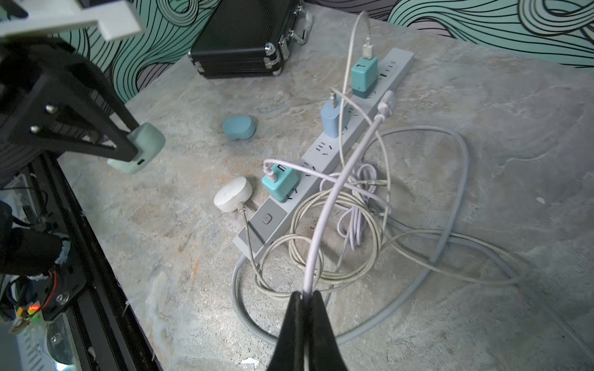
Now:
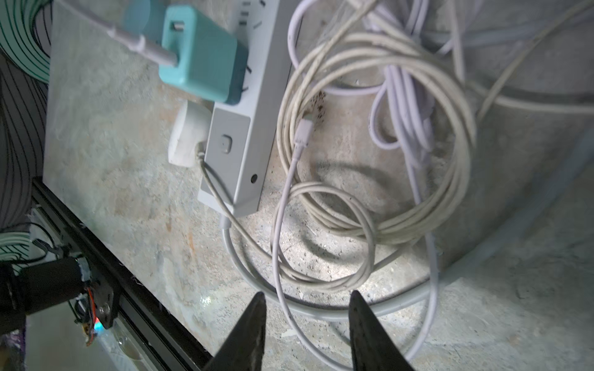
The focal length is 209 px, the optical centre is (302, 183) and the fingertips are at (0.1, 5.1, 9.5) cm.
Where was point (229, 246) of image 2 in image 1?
[233, 280]
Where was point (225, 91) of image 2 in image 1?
[283, 197]
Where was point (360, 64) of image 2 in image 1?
[343, 201]
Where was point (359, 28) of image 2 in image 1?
[347, 191]
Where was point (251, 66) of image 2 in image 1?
[297, 190]
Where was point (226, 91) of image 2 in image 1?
[283, 197]
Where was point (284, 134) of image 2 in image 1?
[297, 216]
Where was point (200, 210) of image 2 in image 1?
[217, 247]
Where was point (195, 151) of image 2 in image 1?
[238, 206]
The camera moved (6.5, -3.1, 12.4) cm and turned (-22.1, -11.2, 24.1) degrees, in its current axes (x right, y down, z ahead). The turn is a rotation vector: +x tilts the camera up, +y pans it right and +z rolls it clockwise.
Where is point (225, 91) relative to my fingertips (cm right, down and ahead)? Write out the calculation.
In image 1: (283, 197)
Lens distortion: small
With the camera's turn undone = (283, 197) rotated by (22.1, 11.2, -24.1) degrees = (314, 114)
Shift in x = 314 − 225 = 89 px
Pixels from centre = 314 − 302 = 12 px
Depth = (focal length × move right − pixels from centre × move ahead) / shift = (209 × 6.5 − 12 × 12.4) / 89 = (1358.5 − 148.8) / 89 = 1209.7 / 89 = 13.6 cm
Right of the camera ≈ -5.0 cm
Down from the camera ≈ -5.6 cm
From the fingertips = (right, down, depth) − fingertips = (-5.0, -5.6, 13.6) − (0.1, 5.1, 9.5) = (-5.1, -10.7, 4.1) cm
Would closing now pinch that exact spot? no
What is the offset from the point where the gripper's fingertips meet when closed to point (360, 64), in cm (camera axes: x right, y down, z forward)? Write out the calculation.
In image 1: (343, 201)
Lens distortion: small, but non-square pixels can throw off triangulation
Estimated depth ≈ 11.8 cm
Right of the camera ≈ 3.3 cm
Down from the camera ≈ -6.3 cm
From the fingertips = (right, down, depth) − fingertips = (3.3, -6.3, 11.8) − (0.1, 5.1, 9.5) = (3.2, -11.4, 2.3) cm
Would closing now pinch that exact spot? no
